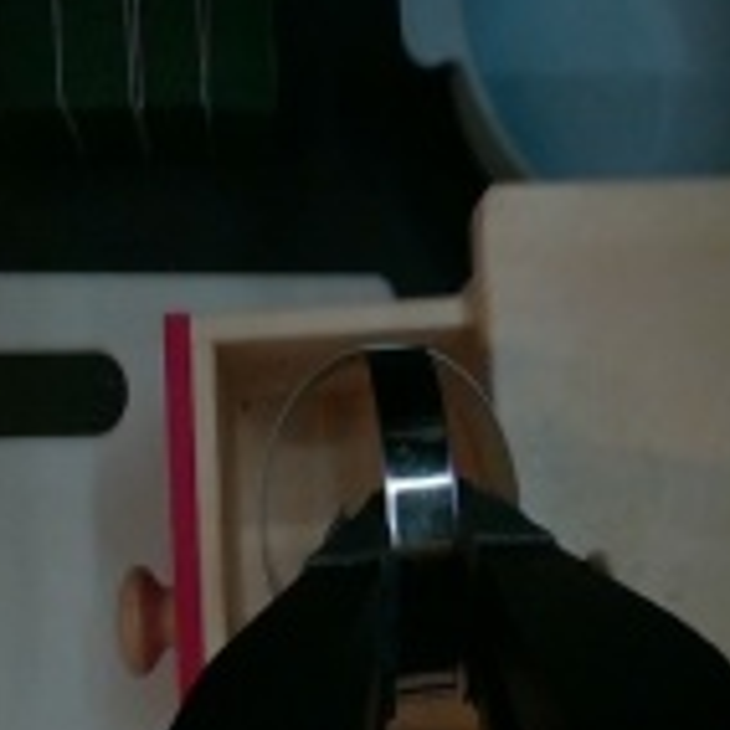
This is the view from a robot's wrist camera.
In camera coordinates, point <670, 300> has a depth of 204 millimetres.
Measured from the camera, point <629, 398> is 198 millimetres away.
Point <578, 259> and point <316, 691> differ in depth, and the closer of them is point <316, 691>.
From the lens, point <552, 321> is about 199 millimetres away.
The camera's distance to point <506, 393> comes out to 194 millimetres.
Point <316, 691> and point <429, 562> sit about 41 millimetres from each other.
The Euclidean distance from point <578, 259> to point <552, 321> measures 14 millimetres.
